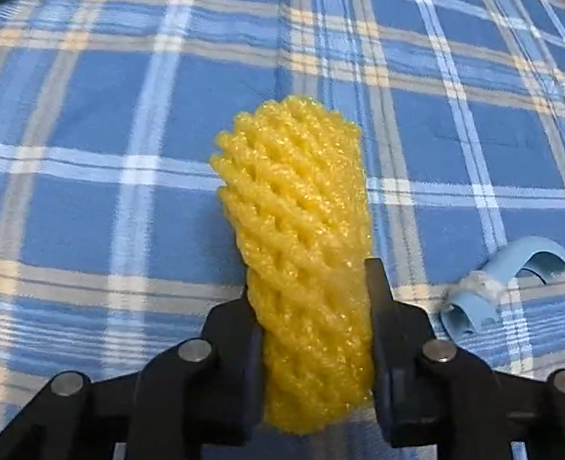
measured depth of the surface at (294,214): 100 mm
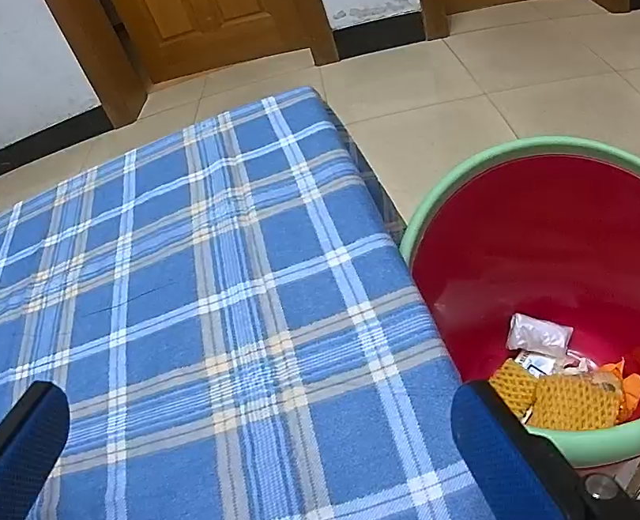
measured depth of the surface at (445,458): 199 mm
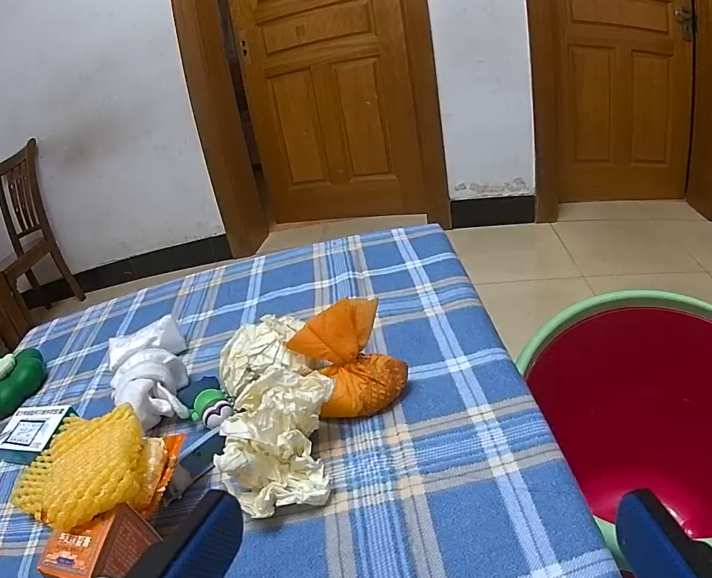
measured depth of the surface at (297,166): 2138 mm
